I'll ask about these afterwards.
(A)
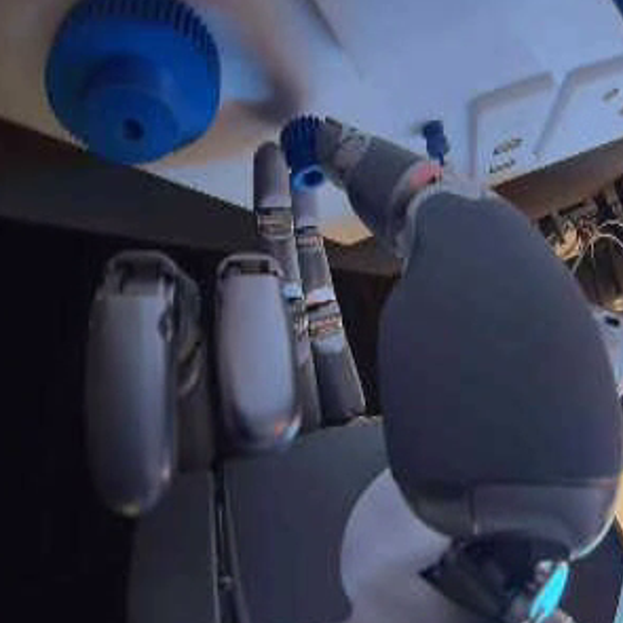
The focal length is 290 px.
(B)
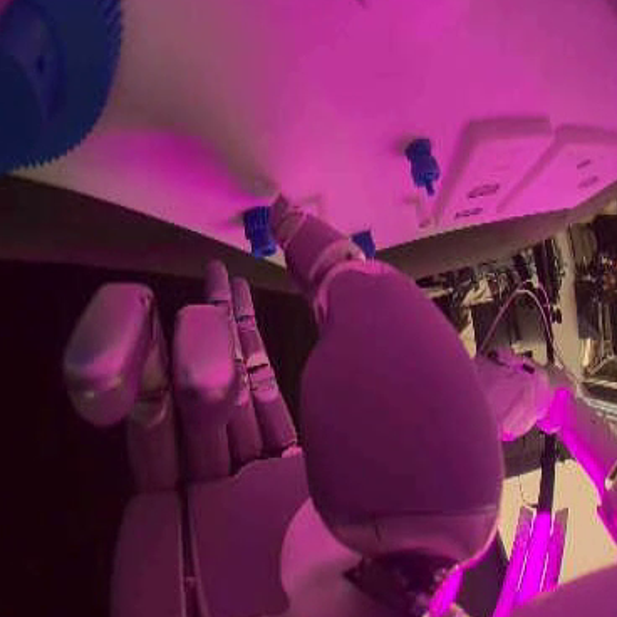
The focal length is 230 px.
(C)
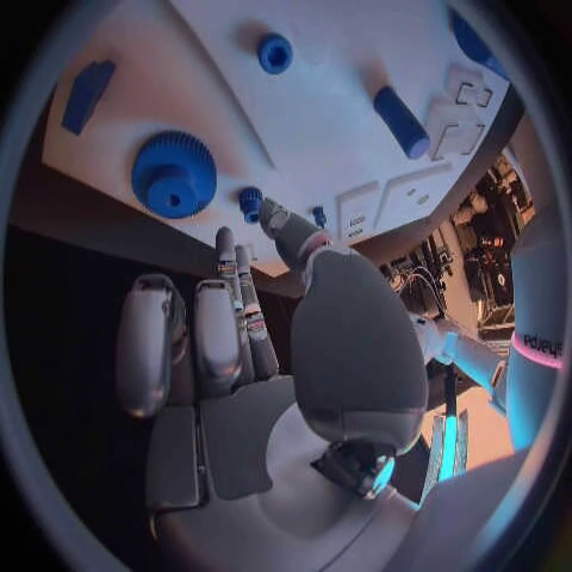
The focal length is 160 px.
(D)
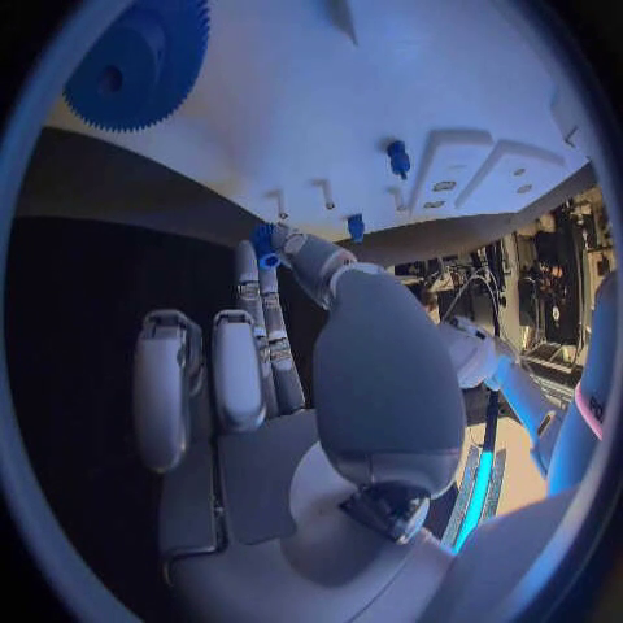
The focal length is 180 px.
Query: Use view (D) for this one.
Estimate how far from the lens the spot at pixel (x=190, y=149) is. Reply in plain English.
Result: The distance between the camera and the spot at pixel (x=190, y=149) comes out to 0.072 meters.
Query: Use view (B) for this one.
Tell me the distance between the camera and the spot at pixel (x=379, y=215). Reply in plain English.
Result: The camera is separated from the spot at pixel (x=379, y=215) by 0.167 meters.
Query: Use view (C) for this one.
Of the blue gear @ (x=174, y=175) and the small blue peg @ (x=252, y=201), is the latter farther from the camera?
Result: yes
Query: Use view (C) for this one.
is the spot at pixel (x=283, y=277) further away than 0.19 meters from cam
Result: yes
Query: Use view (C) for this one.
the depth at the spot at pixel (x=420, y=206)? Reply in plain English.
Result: The spot at pixel (x=420, y=206) sits 0.201 meters from the camera.
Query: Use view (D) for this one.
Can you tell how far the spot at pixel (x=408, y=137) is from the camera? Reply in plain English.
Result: The photo places the spot at pixel (x=408, y=137) at a depth of 0.083 meters.
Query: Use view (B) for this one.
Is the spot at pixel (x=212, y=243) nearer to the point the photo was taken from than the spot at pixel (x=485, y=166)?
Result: no
